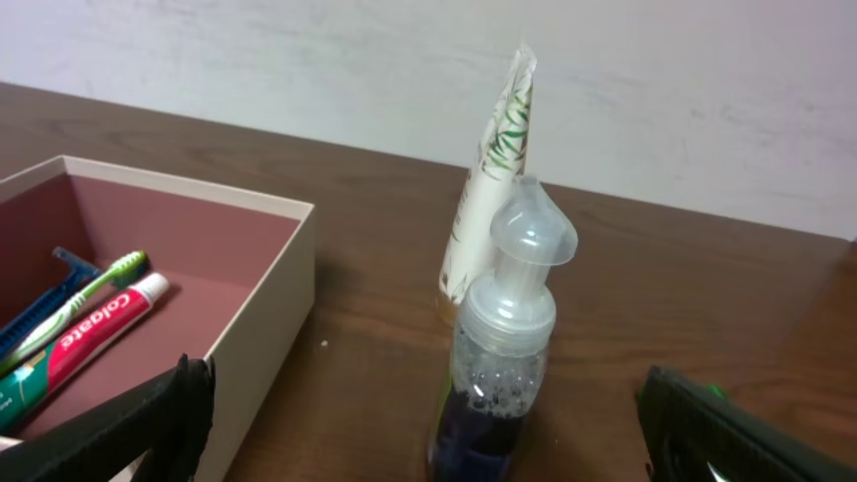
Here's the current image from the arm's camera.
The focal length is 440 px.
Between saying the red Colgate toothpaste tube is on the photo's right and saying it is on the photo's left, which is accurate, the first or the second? the second
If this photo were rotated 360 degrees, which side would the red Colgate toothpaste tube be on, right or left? left
